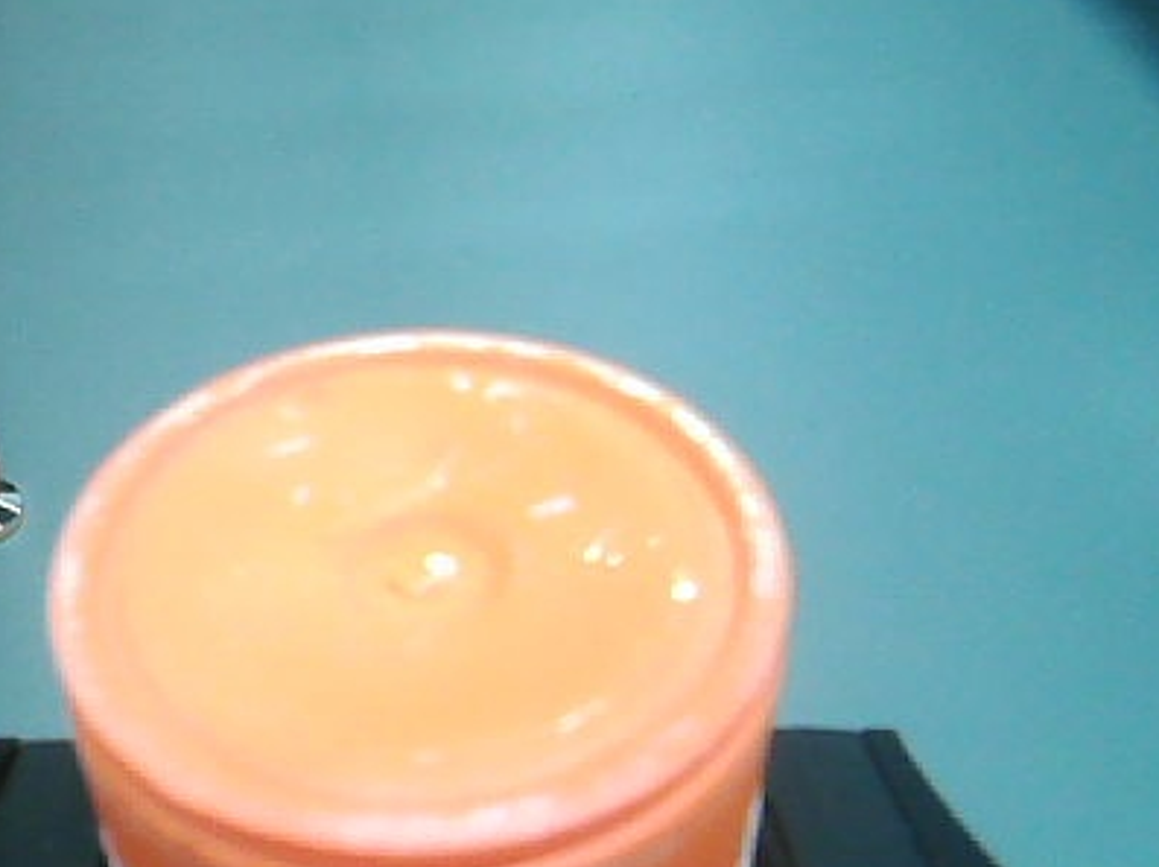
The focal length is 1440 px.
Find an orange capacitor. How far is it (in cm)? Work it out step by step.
Location: (421, 614)
Opposite edges: (83, 757), (760, 757)
Apparent size = 760 - 83 = 677 px
Actual size ≈ 4.5 cm
Depth = focal length × actual size / apparent size = 1440 × 4.5 / 677 = 9.6 cm
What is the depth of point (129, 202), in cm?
182.5
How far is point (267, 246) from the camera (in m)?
1.775
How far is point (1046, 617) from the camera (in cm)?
144.6
